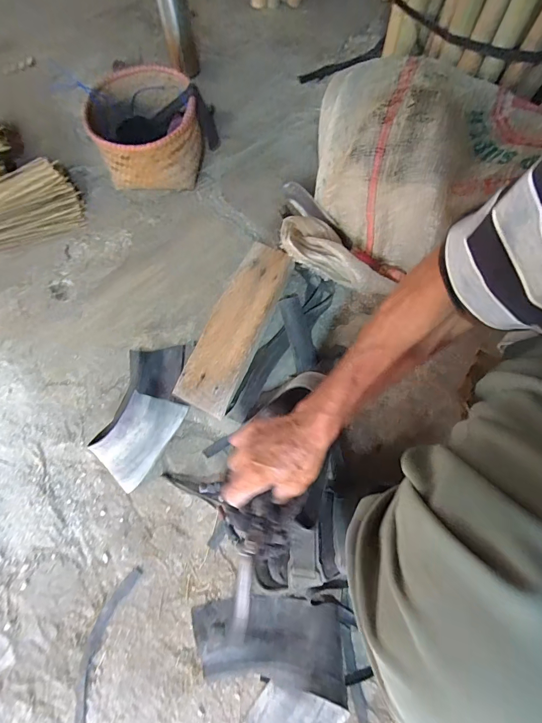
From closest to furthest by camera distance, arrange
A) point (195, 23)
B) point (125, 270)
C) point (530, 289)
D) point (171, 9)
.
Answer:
point (530, 289), point (125, 270), point (171, 9), point (195, 23)

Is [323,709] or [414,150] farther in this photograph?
[414,150]

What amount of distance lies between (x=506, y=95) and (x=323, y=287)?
0.408 meters

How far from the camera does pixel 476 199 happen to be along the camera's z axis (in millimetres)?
559

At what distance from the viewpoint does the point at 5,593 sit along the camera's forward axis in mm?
551

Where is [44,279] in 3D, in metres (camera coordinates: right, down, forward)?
(-0.441, -0.160, 0.716)

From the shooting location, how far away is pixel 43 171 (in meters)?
0.735

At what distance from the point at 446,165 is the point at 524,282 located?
40.3 centimetres

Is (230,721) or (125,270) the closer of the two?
(230,721)

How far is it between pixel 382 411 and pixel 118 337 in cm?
48.2

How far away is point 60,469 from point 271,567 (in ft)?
1.234

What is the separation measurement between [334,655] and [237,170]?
871 mm

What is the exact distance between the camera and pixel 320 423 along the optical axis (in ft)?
1.300

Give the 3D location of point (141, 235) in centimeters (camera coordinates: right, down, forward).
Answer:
(-26.2, -25.6, 74.3)

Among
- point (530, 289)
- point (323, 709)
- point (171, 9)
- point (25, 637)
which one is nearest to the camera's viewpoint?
point (530, 289)

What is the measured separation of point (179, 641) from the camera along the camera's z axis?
51.4 cm

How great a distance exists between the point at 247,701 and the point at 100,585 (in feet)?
0.846

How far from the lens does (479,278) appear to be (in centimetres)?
27.5

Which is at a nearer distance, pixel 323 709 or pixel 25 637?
pixel 323 709

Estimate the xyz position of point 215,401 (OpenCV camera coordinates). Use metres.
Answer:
(-0.085, 0.062, 0.559)

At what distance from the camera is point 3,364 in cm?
65.6

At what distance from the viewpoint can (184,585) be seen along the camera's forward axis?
21.13 inches

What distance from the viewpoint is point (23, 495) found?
23.31 inches
